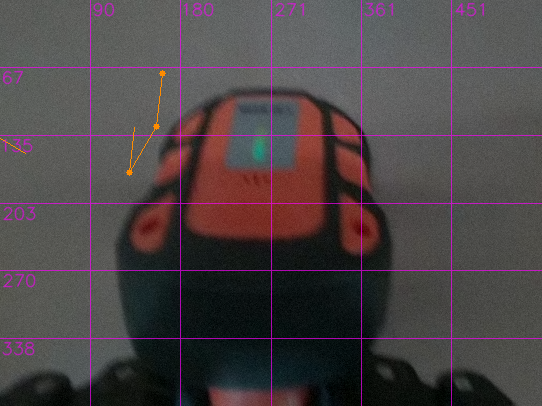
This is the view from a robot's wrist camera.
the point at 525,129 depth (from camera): 213 mm
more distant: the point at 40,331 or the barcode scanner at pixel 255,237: the point at 40,331
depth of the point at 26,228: 237 mm
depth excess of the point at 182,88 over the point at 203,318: 141 mm
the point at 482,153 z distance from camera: 216 mm
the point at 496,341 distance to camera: 234 mm
